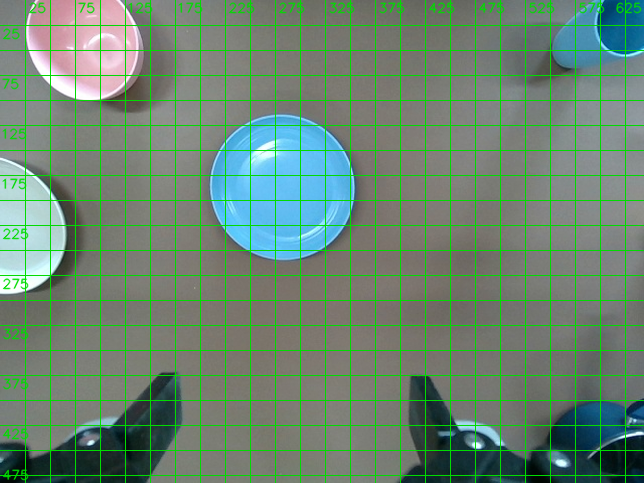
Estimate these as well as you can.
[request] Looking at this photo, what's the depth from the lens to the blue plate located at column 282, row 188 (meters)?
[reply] 0.555
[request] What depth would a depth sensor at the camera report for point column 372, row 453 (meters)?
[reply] 0.646
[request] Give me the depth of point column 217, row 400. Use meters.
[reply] 0.626
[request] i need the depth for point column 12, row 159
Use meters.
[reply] 0.552
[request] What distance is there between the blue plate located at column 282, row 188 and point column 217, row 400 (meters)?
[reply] 0.358
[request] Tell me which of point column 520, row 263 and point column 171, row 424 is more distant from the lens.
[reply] point column 520, row 263
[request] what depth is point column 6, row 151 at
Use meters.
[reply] 0.549
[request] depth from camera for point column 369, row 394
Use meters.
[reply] 0.623
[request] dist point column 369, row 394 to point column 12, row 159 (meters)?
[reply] 0.637
